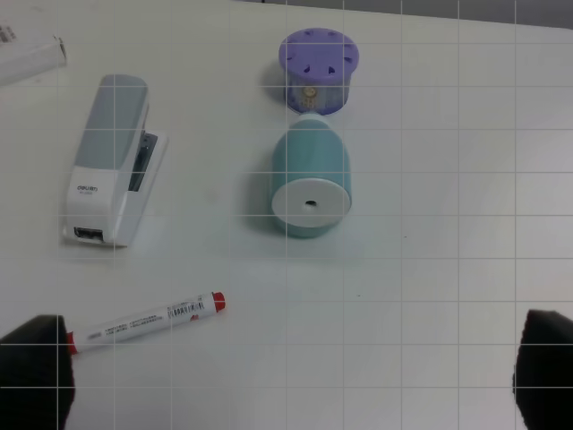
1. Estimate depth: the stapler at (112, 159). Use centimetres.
42 centimetres
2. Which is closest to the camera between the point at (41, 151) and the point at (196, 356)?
the point at (196, 356)
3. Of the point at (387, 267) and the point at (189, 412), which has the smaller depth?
the point at (189, 412)
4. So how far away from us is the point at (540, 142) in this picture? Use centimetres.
53 centimetres
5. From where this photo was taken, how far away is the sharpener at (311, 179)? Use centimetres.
38 centimetres
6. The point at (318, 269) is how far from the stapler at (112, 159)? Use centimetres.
18 centimetres
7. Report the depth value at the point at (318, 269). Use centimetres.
44 centimetres
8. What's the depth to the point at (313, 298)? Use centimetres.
42 centimetres
